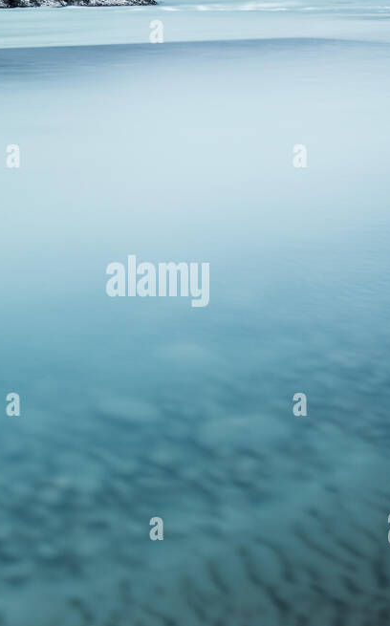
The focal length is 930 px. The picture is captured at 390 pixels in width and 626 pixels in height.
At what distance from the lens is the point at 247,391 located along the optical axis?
5.72m

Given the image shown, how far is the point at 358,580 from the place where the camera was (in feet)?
12.9

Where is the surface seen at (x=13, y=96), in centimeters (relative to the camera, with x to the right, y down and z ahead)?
(-373, -447, 1902)

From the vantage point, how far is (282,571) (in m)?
3.97

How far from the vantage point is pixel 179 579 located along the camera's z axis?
3.90 m

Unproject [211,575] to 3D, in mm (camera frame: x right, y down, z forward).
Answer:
(70, 1115, 3922)

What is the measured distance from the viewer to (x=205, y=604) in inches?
147

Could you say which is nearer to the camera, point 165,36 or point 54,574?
point 54,574

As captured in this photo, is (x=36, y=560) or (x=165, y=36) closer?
(x=36, y=560)

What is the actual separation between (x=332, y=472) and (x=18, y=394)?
201 centimetres

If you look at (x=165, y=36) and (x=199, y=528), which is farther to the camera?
(x=165, y=36)

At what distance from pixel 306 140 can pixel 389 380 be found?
888 centimetres

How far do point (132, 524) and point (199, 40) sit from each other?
35.2 metres

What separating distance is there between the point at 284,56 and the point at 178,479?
25.8 meters

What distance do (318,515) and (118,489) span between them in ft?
3.23

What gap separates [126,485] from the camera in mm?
4603

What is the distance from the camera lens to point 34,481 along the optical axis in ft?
15.2

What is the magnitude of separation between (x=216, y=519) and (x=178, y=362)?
6.37 feet

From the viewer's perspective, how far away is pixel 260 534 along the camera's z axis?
4220 millimetres

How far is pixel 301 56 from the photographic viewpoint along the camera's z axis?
2875cm

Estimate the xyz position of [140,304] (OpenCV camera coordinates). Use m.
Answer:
(-0.43, -0.07, 7.27)
